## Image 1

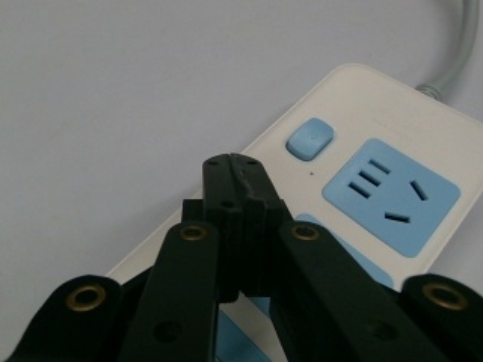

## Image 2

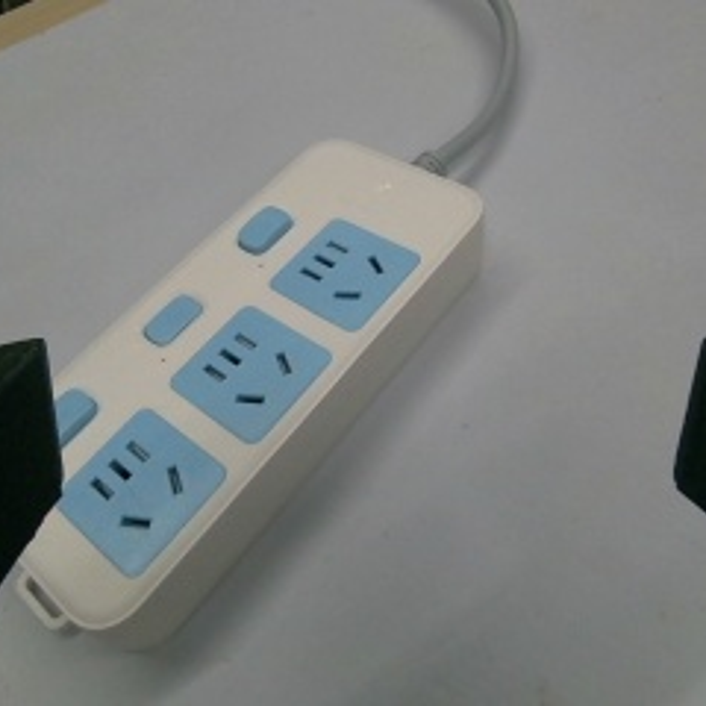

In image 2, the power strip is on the left.
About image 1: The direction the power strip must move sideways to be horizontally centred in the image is left.
